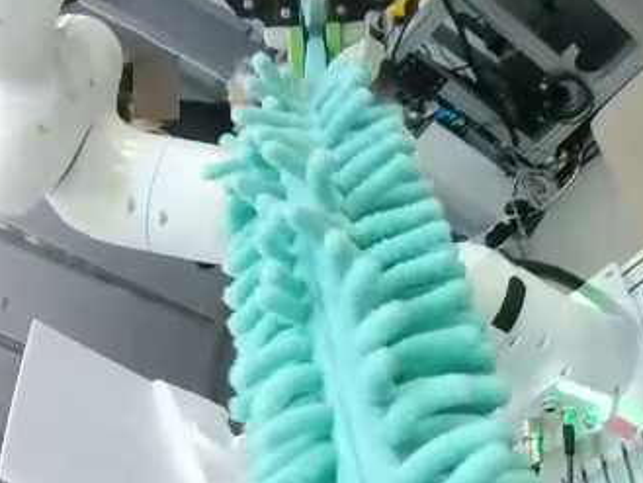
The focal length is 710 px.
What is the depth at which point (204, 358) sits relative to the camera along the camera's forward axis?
3460 millimetres

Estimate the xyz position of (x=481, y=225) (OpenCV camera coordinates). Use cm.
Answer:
(52.1, -5.6, 226.2)

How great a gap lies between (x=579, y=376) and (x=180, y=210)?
436 mm

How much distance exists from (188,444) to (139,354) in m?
2.516

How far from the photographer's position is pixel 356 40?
34.8 cm

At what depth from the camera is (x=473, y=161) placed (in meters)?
2.175

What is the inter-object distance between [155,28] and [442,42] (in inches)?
109.52

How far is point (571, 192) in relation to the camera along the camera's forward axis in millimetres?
2171

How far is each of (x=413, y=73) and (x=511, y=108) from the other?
341 mm

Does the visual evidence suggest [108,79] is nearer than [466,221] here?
Yes

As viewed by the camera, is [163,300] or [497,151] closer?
[497,151]

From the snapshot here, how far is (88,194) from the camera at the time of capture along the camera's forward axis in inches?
22.76

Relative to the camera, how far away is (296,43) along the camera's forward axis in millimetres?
345

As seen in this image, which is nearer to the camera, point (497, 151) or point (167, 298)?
point (497, 151)

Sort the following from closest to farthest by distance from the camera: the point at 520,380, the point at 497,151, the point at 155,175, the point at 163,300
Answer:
the point at 155,175, the point at 520,380, the point at 497,151, the point at 163,300

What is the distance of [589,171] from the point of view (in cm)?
213.8

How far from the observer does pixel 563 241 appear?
208.5 centimetres

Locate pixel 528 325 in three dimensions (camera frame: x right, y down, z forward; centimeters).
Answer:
(20.6, 8.2, 67.7)

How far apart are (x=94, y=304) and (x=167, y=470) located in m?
2.640

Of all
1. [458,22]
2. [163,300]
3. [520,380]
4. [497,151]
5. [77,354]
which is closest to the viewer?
[520,380]

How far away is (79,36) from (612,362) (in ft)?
2.043

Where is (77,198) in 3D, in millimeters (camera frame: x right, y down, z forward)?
(-210, -41, 581)

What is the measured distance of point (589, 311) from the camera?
28.78 inches
